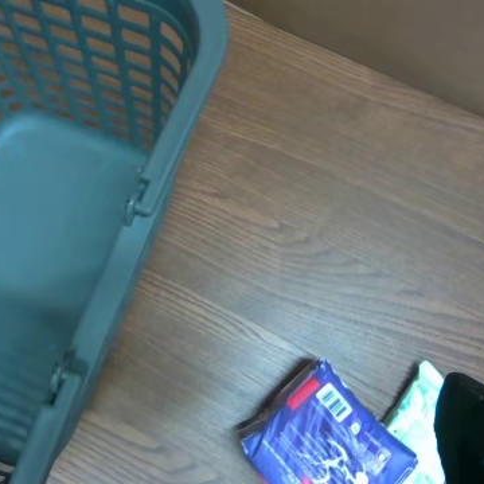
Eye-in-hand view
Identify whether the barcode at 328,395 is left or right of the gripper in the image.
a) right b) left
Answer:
a)
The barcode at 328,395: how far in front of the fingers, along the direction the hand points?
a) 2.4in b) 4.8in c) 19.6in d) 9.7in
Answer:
d)
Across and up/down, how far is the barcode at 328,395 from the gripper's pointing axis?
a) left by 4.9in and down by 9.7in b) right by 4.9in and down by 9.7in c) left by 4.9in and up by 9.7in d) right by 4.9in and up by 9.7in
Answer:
b)
